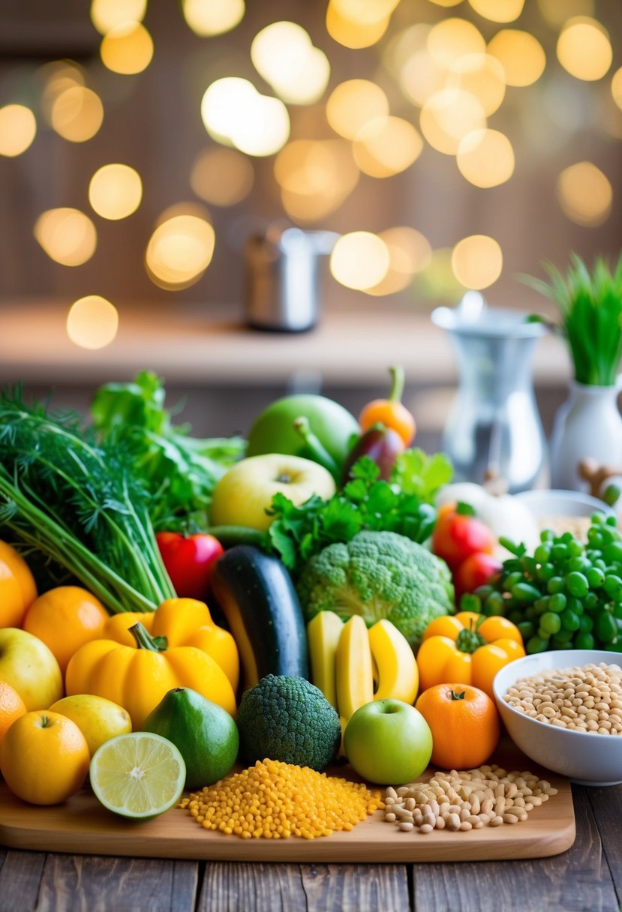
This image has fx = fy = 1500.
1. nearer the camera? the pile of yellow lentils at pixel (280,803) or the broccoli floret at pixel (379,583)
The pile of yellow lentils
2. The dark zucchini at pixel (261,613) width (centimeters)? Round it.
6 centimeters
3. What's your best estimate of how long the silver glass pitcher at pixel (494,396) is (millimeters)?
202 millimeters
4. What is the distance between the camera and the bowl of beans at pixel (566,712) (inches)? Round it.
42 inches
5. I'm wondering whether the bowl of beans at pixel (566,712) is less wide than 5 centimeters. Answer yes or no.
No
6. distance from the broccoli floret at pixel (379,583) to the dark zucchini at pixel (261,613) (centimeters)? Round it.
11 centimeters
